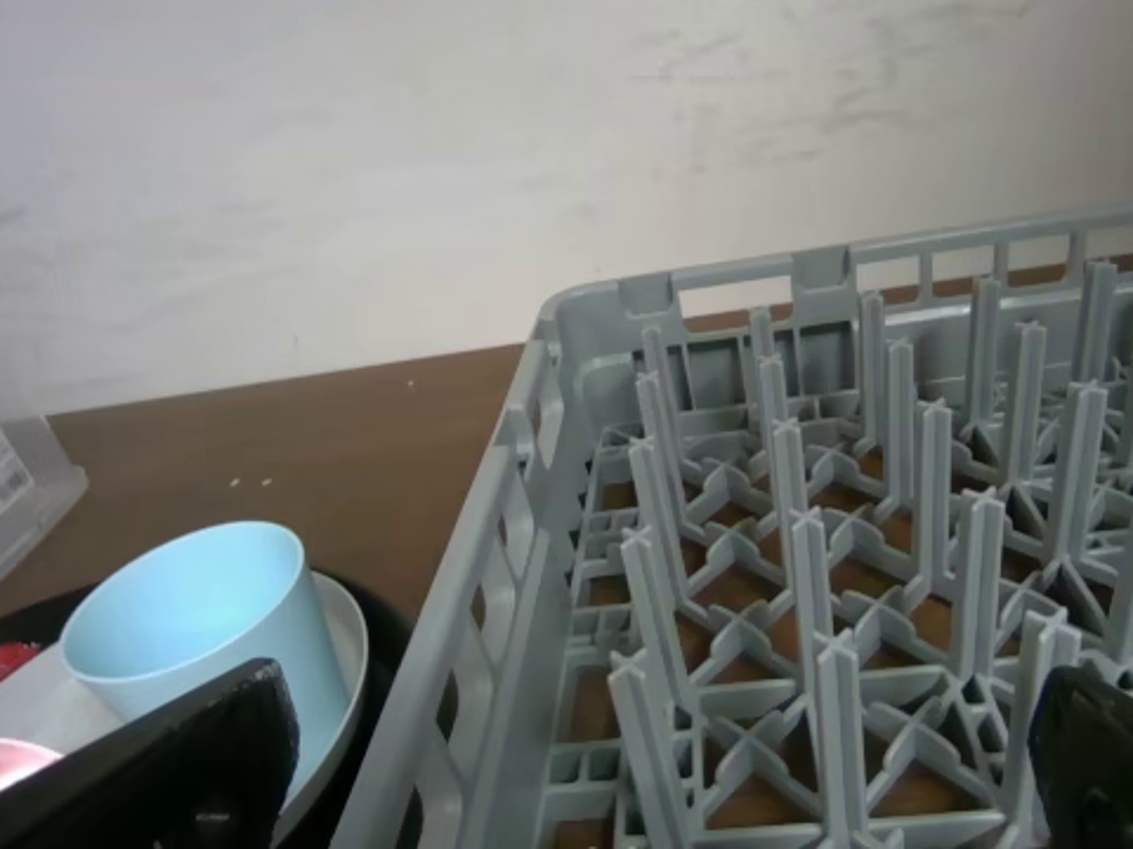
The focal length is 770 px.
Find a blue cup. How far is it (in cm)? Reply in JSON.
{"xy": [211, 604], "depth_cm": 28.1}
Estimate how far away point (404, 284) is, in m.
0.626
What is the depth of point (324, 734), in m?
0.268
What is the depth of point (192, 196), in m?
0.595
